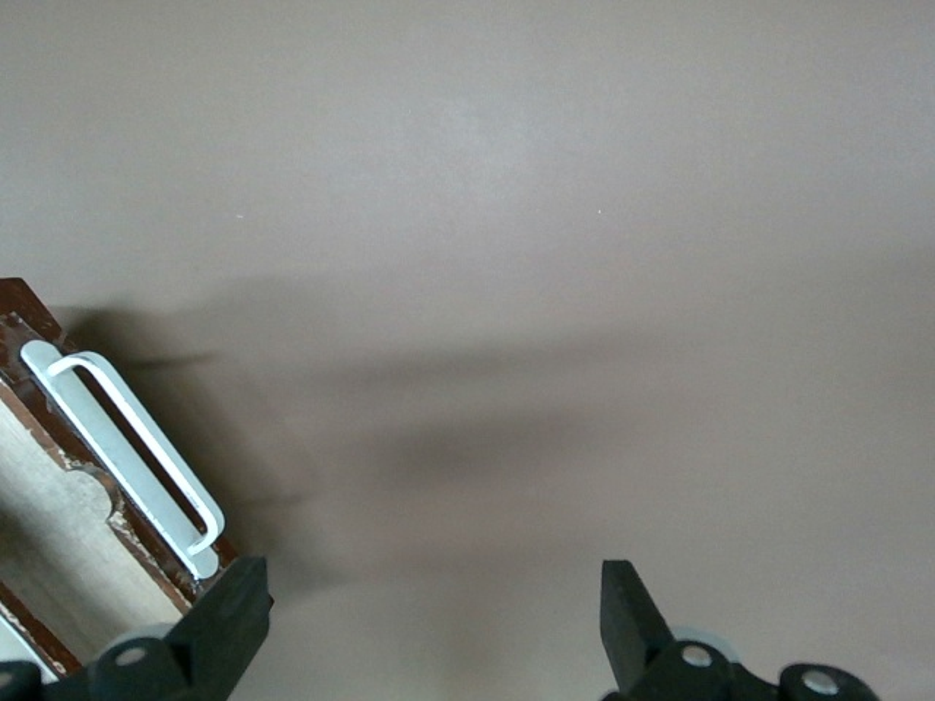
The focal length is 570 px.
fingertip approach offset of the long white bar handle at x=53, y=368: 23cm
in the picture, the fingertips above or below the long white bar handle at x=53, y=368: below
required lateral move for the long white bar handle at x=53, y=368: left
